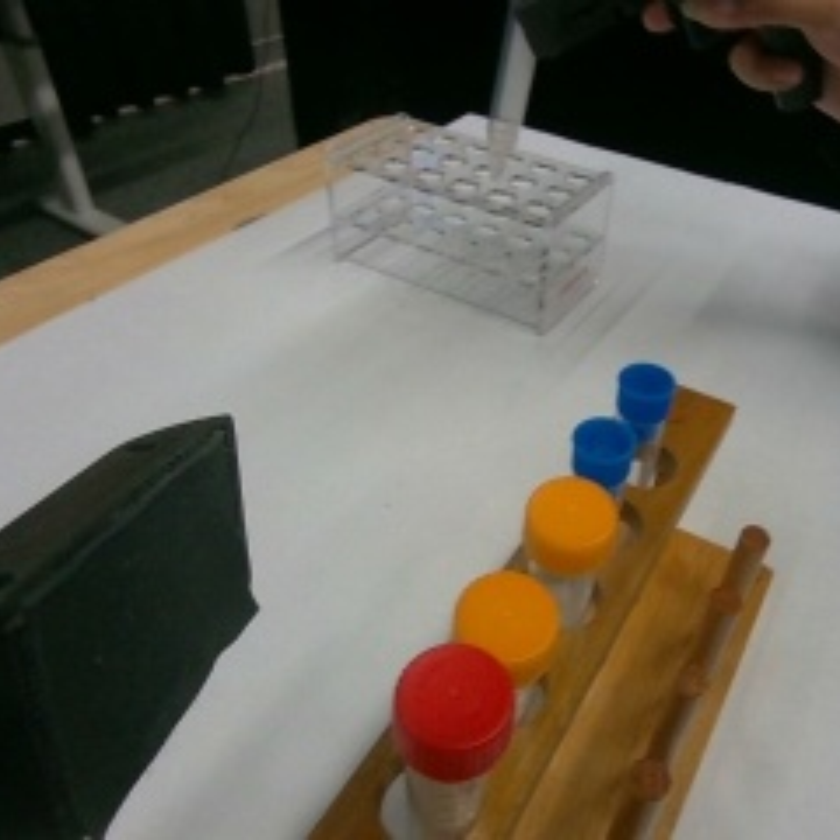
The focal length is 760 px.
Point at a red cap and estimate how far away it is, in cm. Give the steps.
Location: (456, 691)
Edges: (453, 645), (453, 782)
Apparent size = 782 - 645 = 137 px
Real size ≈ 2.2 cm
Depth = focal length * real size / apparent size = 760 * 2.2 / 137 = 12.2 cm
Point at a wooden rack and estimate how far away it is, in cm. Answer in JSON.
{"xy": [589, 778], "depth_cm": 23.5}
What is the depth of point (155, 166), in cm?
202.9
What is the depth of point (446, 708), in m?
0.125
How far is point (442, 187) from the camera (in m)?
0.427
